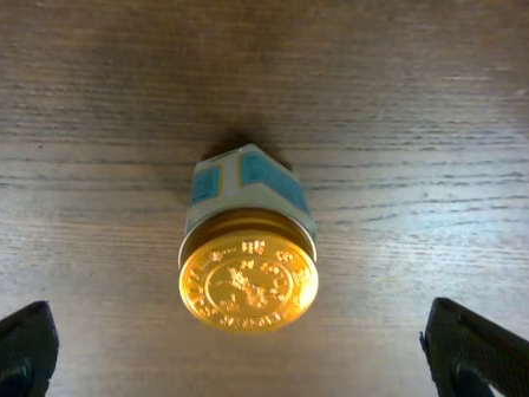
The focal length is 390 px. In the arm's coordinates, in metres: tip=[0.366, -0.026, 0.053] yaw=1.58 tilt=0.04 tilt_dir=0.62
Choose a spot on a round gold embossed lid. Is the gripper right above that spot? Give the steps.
Round gold embossed lid: at (249, 282)
Where the gripper would land: (240, 288)
Error right in the picture ≈ 0.002 m
Error up in the picture ≈ 0.002 m
Picture right, in the arm's axes = (cos(yaw), sin(yaw)) = (cos(1.58), sin(1.58)) = (-0.009, 1.000)
Picture up, in the arm's axes = (-sin(yaw), cos(yaw)) = (-1.000, -0.009)
Move = error right · picture right + error up · picture up = 0.002 · (-0.009, 1.000) + 0.002 · (-1.000, -0.009) = (-0.002, 0.002) m
Target = tip + move = (0.366, -0.026) + (-0.002, 0.002) = (0.364, -0.024) m
Length of the move = √((-0.002)² + 0.002²) = 0.003 m
Lined up (within 0.02 m)? 0.003 < 0.02, so yes
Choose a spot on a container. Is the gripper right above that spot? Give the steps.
Container: at (247, 255)
Where the gripper would land: (240, 288)
Error right in the picture ≈ 0.002 m
Error up in the picture ≈ 0.011 m
Picture right, in the arm's axes = (cos(yaw), sin(yaw)) = (cos(1.58), sin(1.58)) = (-0.009, 1.000)
Picture up, in the arm's axes = (-sin(yaw), cos(yaw)) = (-1.000, -0.009)
Move = error right · picture right + error up · picture up = 0.002 · (-0.009, 1.000) + 0.011 · (-1.000, -0.009) = (-0.011, 0.002) m
Target = tip + move = (0.366, -0.026) + (-0.011, 0.002) = (0.355, -0.024) m
Length of the move = √((-0.011)² + 0.002²) = 0.011 m
Lined up (within 0.02 m)? 0.011 < 0.02, so yes
